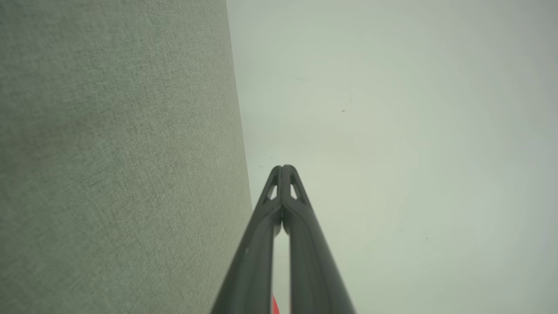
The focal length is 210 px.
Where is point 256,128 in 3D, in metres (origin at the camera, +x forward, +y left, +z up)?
(0.579, 0.063, 0.107)

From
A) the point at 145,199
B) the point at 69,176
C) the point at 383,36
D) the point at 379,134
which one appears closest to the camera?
the point at 69,176

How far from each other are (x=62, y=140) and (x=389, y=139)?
1.857 feet

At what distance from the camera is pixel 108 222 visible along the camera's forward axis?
158 millimetres

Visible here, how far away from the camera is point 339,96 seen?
0.50m

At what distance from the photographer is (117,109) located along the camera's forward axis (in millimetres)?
166

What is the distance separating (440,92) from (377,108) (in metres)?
0.14

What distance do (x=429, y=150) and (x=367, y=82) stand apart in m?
0.23

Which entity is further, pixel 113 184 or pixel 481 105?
pixel 481 105

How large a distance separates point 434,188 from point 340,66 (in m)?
0.40

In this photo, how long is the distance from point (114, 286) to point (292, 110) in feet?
1.60

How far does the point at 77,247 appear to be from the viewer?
13.5 cm

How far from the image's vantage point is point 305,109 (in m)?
0.53

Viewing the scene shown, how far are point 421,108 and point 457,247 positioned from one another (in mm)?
453

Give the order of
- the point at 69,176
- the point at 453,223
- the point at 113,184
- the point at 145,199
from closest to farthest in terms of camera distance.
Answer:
the point at 69,176 < the point at 113,184 < the point at 145,199 < the point at 453,223

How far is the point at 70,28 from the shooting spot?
128 mm

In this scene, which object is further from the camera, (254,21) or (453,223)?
(453,223)

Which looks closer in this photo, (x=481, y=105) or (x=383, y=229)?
(x=481, y=105)

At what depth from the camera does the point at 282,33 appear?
49.3 centimetres

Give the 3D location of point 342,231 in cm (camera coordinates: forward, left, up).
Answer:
(64.1, -19.1, -19.6)

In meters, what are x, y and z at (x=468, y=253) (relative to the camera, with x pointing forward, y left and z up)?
(0.618, -0.575, -0.262)

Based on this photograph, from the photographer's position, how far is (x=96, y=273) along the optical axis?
0.15 metres

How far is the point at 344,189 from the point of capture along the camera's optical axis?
588mm
